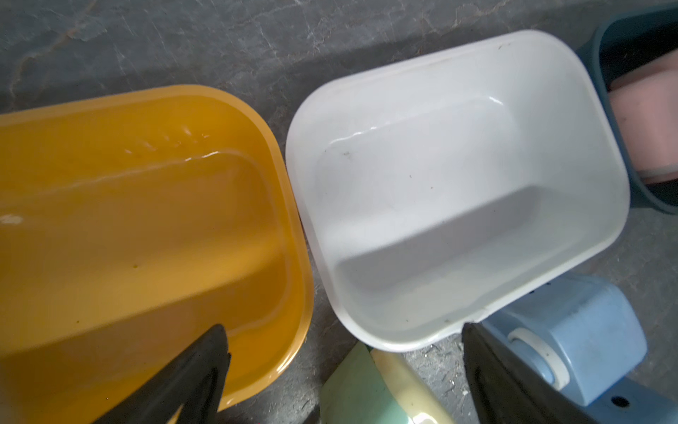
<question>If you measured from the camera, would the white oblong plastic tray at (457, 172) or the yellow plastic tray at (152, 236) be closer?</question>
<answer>the yellow plastic tray</answer>
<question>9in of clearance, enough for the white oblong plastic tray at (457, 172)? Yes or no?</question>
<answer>yes</answer>
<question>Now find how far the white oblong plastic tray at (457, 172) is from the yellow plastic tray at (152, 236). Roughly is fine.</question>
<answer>approximately 10in</answer>
